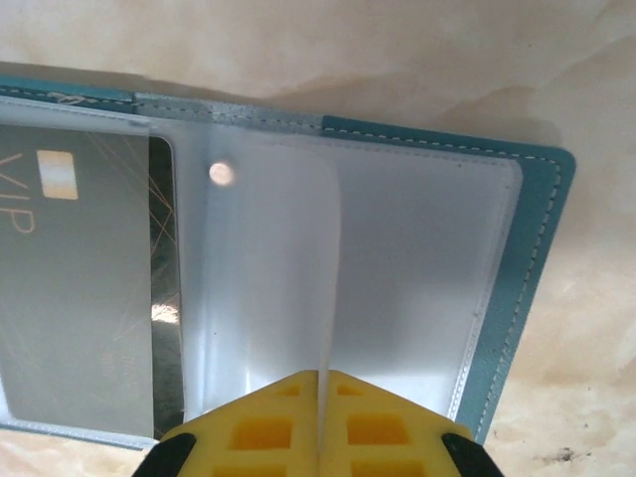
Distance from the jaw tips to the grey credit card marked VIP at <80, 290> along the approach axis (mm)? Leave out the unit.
23
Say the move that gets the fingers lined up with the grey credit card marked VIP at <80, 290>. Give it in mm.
left 67 and up 13
